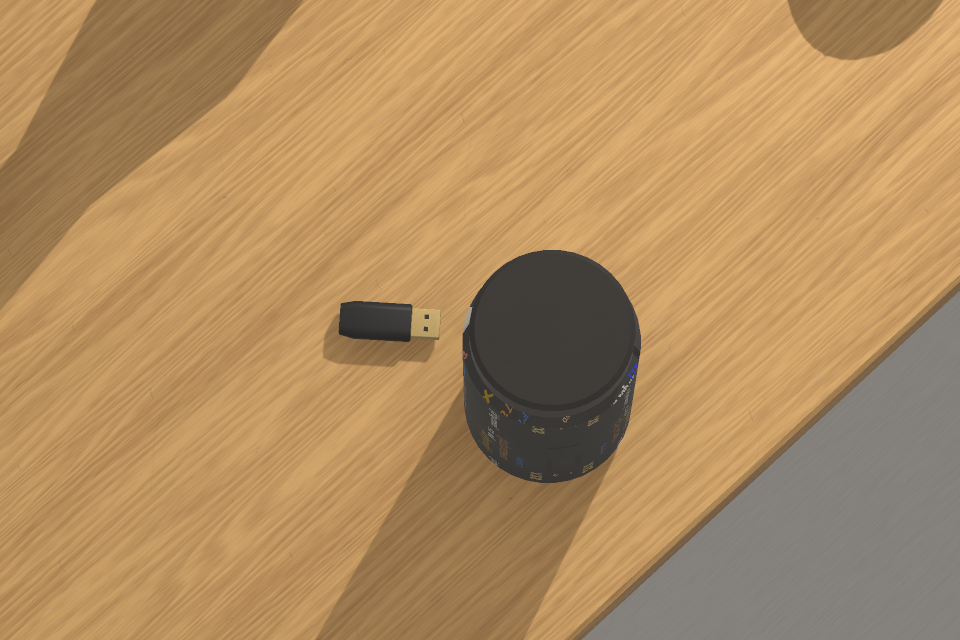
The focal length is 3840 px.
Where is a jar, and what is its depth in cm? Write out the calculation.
Pixel: (550, 366)
Endpoints: (463, 366), (637, 366)
Span in pixels = 637 - 463 = 174 px
Real span ≈ 6.7 cm
Depth = focal length × real span / span in pixels = 3840 × 6.7 / 174 = 147.9 cm
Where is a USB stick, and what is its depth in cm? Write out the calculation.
Pixel: (388, 321)
Endpoints: (339, 318), (439, 325)
Span in pixels = √((439 - 339)² + (325 - 318)²) = 100 px
Real span ≈ 4.1 cm
Depth = focal length × real span / span in pixels = 3840 × 4.1 / 100 = 157.4 cm
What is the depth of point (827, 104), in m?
1.63
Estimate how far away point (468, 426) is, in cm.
158.6
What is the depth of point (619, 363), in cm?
146.5
